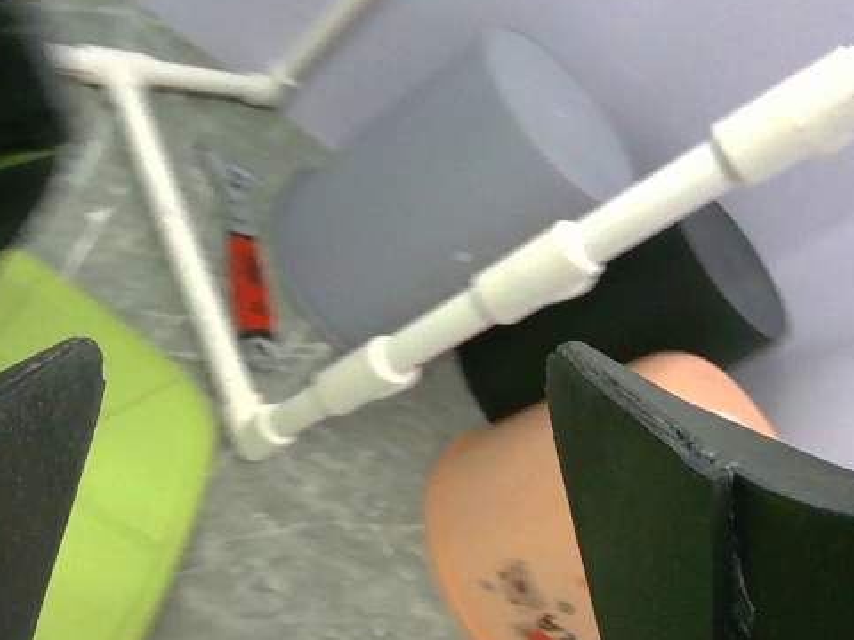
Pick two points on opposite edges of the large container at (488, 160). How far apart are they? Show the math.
Real size ≈ 32.7 cm
Opposite edges: (301, 305), (581, 89)
Size in the image = √((581 − 301)² + (305 − 89)²) = 354 px
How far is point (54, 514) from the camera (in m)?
0.127
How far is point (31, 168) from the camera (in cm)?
23.5
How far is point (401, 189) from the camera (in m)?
0.656
